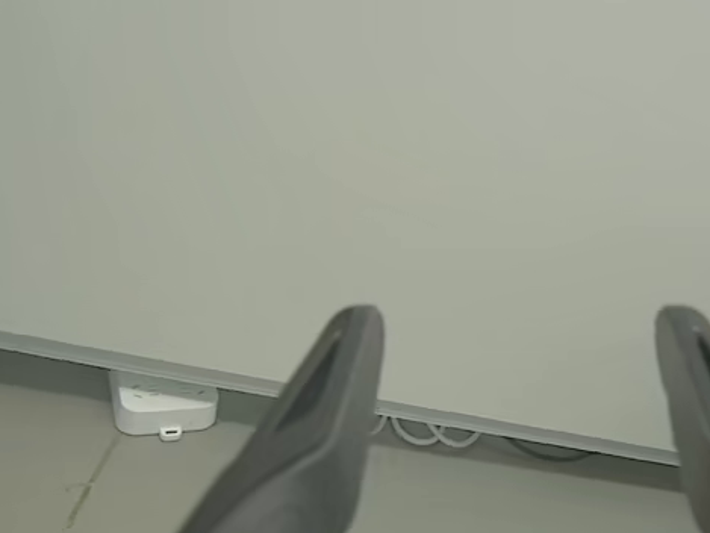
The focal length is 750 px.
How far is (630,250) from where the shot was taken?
0.677 meters

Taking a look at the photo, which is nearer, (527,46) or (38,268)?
(527,46)

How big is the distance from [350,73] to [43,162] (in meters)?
0.260

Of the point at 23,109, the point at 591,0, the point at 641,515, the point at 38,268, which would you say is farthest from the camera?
the point at 641,515

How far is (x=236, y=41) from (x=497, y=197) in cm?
24.4

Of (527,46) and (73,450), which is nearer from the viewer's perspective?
(527,46)

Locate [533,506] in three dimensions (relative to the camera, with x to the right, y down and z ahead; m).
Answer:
(0.195, 0.269, 0.810)

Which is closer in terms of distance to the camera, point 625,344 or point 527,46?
point 527,46

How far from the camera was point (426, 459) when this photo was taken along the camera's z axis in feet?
2.769

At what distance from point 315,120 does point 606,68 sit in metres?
0.244

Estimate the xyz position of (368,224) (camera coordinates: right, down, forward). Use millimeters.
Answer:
(13, -38, 683)

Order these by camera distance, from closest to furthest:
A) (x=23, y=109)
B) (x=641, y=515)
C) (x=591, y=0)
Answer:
1. (x=591, y=0)
2. (x=23, y=109)
3. (x=641, y=515)

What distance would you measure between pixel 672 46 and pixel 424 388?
413 millimetres

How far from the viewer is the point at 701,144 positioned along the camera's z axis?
24.25 inches

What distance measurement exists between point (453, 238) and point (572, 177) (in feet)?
0.402

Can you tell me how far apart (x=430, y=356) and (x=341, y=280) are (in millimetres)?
122

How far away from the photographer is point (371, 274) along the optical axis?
0.708 meters

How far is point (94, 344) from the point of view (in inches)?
30.25

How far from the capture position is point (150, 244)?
70.8 centimetres

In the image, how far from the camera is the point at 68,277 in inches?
28.83

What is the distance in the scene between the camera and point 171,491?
74.5 cm

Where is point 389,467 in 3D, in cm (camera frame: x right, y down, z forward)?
(3.7, 21.7, 82.2)

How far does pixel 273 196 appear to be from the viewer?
0.675 meters
